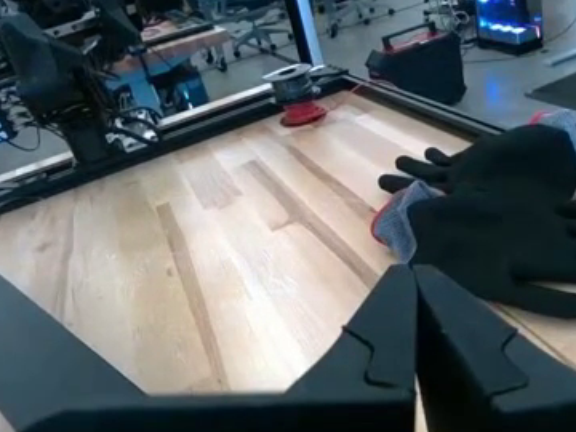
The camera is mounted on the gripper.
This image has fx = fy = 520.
**Question:** Can you tell how far the spot at pixel <15, 88> is from the camera? Round it.
**Answer:** 59 cm.

**Question:** Depth estimate for the spot at pixel <439, 132>, please. Round it.
**Answer:** 55 cm.

**Question:** Please tell me the depth of the spot at pixel <7, 402> as seen from the camera. Round it.
**Answer:** 31 cm.

**Question:** How far into the scene is the spot at pixel <384, 239>, counting from the camera? Round it.
**Answer:** 39 cm.

**Question:** What's the depth to the spot at pixel <383, 314>? Round it.
**Answer:** 8 cm.

**Question:** How far is the spot at pixel <439, 132> away from the spot at pixel <7, 402>? Round it.
**Answer:** 44 cm.

**Question:** Range to the spot at pixel <108, 383>? Round it.
**Answer:** 30 cm.

**Question:** How far does the camera sit from the spot at pixel <202, 213>? Round it.
**Answer:** 55 cm.

